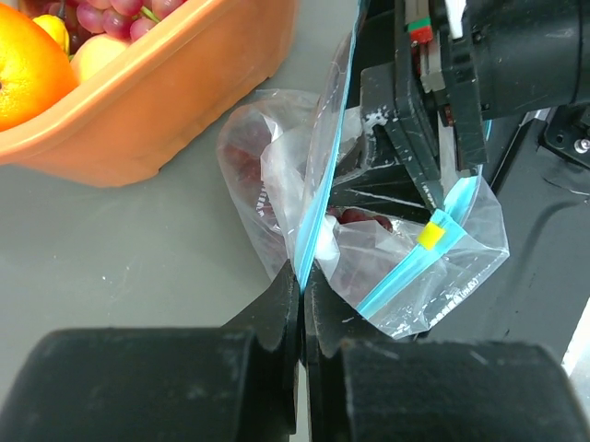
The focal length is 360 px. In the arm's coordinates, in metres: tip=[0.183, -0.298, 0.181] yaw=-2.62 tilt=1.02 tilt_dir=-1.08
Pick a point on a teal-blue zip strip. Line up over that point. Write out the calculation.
Teal-blue zip strip: pixel (306, 243)
Spot straight below the gripper: (302, 267)
Offset right in the image ~ 0.000 m
Offset up in the image ~ 0.008 m
Image right, in the arm's axes = (cos(yaw), sin(yaw)) = (cos(-2.62), sin(-2.62)) = (-0.867, -0.498)
Image up, in the arm's axes = (-sin(yaw), cos(yaw)) = (0.498, -0.867)
Move = offset right * image right + offset up * image up = 0.000 * (-0.867, -0.498) + 0.008 * (0.498, -0.867) = (0.004, -0.007) m
New position = tip + move = (0.183, -0.298) + (0.004, -0.007) = (0.187, -0.305) m
Distance to move = sqrt(0.004**2 + (-0.007)**2) = 0.008 m
Lined up before the move (within 0.02 m)? 0.008 < 0.02, so yes
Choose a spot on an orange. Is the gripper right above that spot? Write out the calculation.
Orange: pixel (38, 77)
Spot straight below the gripper: (302, 267)
Offset right in the image ~ -0.134 m
Offset up in the image ~ 0.096 m
Image right, in the arm's axes = (cos(yaw), sin(yaw)) = (cos(-2.62), sin(-2.62)) = (-0.867, -0.498)
Image up, in the arm's axes = (-sin(yaw), cos(yaw)) = (0.498, -0.867)
Move = offset right * image right + offset up * image up = -0.134 * (-0.867, -0.498) + 0.096 * (0.498, -0.867) = (0.164, -0.017) m
New position = tip + move = (0.183, -0.298) + (0.164, -0.017) = (0.347, -0.315) m
Distance to move = sqrt(0.164**2 + (-0.017)**2) = 0.165 m
Lined up (within 0.02 m)? 0.165 >= 0.02, so no
